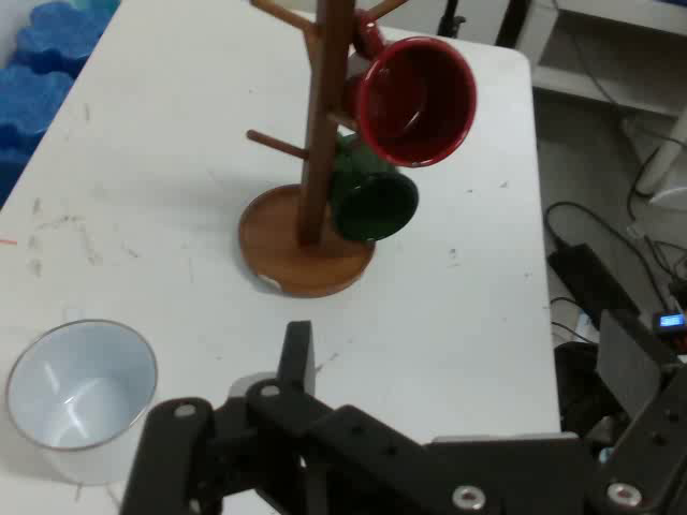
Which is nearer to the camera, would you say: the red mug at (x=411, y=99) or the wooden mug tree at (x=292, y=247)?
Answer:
The red mug.
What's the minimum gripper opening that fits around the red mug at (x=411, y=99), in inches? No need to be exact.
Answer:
4 in.
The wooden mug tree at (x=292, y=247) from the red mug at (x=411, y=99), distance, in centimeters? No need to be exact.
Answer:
20 cm.
